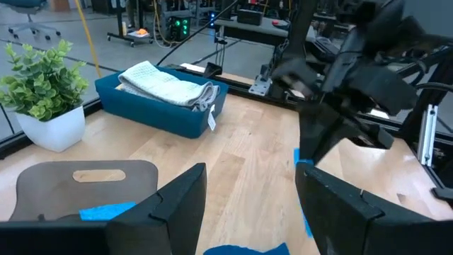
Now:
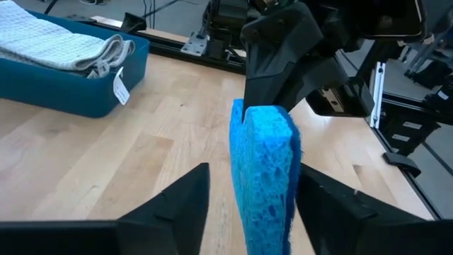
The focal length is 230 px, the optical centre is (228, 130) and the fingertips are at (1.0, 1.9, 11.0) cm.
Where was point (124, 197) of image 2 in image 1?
[214, 191]
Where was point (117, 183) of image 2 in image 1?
[210, 182]
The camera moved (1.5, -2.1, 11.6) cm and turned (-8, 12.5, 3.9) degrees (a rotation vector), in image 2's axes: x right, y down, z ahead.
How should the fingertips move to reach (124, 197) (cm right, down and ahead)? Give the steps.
In image 1: (214, 191)
Lens distortion: small
With the camera's turn undone = (214, 191) rotated by (8, -12.5, -3.9) degrees = (166, 162)
Disparity in x = 166 − 124 = 42 px
Pixels from centre = 166 − 228 = -62 px
Depth = (focal length × move right − pixels from centre × move ahead) ÷ disparity = (230 × 1.5 − (-62) × 11.6) ÷ 42 = (345 − (-719.2)) ÷ 42 = 1064.2 ÷ 42 = 25.3 cm
Right of the camera = (x − centre x) × depth ÷ focal length = (124 − 228) × 25.3 ÷ 230 = -11.4 cm
Down from the camera = (y − centre y) × depth ÷ focal length = (197 − 130) × 25.3 ÷ 230 = 7.4 cm
Offset = (right, down, depth) − fingertips = (-11.4, 7.4, 25.3) − (1.0, 1.9, 11.0) = (-12.4, 5.5, 14.3) cm
Between the fingers? no
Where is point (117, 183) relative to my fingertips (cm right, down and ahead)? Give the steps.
In image 1: (210, 182)
Lens distortion: small
With the camera's turn undone = (210, 182) rotated by (8, -12.5, -3.9) degrees = (161, 153)
Disparity in x = 161 − 117 = 44 px
Pixels from centre = 161 − 228 = -67 px
Depth = (focal length × move right − pixels from centre × move ahead) ÷ disparity = (230 × 1.5 − (-67) × 11.6) ÷ 44 = (345 − (-777.2)) ÷ 44 = 1122.2 ÷ 44 = 25.5 cm
Right of the camera = (x − centre x) × depth ÷ focal length = (117 − 228) × 25.5 ÷ 230 = -12.3 cm
Down from the camera = (y − centre y) × depth ÷ focal length = (183 − 130) × 25.5 ÷ 230 = 5.9 cm
Offset = (right, down, depth) − fingertips = (-12.3, 5.9, 25.5) − (1.0, 1.9, 11.0) = (-13.3, 4.0, 14.5) cm
Between the fingers? no
